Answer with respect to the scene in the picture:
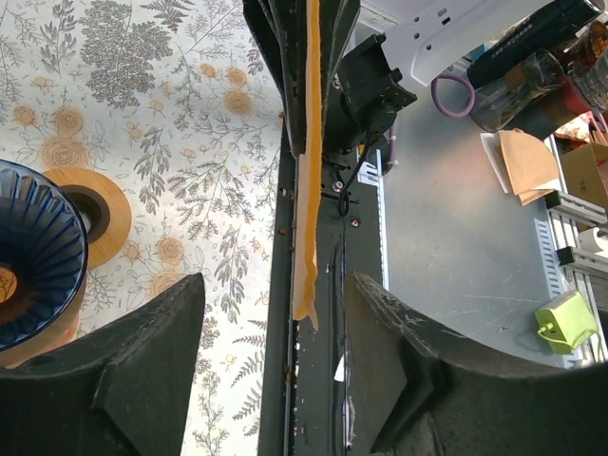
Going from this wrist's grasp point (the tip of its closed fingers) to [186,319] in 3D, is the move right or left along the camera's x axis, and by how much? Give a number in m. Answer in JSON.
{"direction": "left", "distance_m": 0.024}

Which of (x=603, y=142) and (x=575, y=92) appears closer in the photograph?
(x=575, y=92)

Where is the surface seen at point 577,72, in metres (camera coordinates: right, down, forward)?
(0.455, -0.260, 0.706)

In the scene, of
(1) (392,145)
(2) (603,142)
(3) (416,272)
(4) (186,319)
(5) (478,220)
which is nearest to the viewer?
(4) (186,319)

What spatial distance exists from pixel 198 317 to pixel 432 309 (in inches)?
18.92

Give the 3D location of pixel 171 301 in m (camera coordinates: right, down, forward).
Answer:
(-0.036, 0.020, 0.107)

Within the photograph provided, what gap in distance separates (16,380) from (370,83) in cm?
46.2

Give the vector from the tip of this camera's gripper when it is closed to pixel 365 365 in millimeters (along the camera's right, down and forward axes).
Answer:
(28, 19, -32)

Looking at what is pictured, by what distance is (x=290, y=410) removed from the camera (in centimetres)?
42.1

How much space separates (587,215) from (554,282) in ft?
0.633

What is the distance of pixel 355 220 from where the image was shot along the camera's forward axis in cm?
54.1

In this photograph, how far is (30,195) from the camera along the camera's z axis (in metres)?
0.209

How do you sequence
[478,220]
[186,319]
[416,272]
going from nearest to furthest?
[186,319] < [416,272] < [478,220]

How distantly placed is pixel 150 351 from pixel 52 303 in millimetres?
160

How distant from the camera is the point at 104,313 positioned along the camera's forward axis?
36.8 cm

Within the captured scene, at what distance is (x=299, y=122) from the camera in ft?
0.467

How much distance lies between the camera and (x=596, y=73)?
684 mm

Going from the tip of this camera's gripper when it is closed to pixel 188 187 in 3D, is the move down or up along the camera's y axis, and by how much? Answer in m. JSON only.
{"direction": "up", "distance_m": 0.066}

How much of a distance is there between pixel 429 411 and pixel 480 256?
0.628 m

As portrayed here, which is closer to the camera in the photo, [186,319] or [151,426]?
[151,426]

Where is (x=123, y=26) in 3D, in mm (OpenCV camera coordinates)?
(-220, -247, 485)

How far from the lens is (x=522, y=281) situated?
26.44 inches

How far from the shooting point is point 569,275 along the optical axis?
2.433 ft

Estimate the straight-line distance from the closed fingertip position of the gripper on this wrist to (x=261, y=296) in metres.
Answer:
0.307

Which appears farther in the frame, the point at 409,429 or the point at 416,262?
the point at 416,262

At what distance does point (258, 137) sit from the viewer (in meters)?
0.524

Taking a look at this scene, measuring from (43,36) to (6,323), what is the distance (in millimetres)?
365
